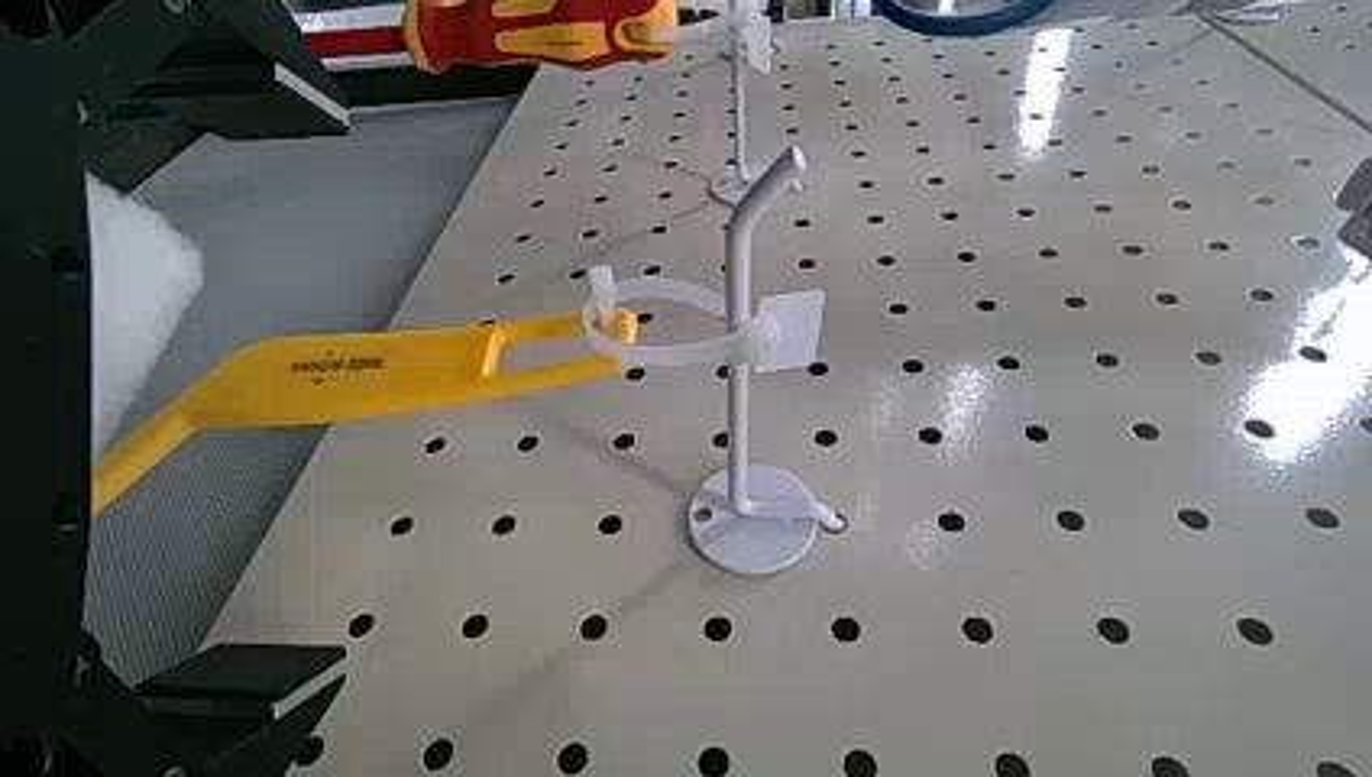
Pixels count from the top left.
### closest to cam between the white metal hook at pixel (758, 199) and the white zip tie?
The white metal hook, it seems.

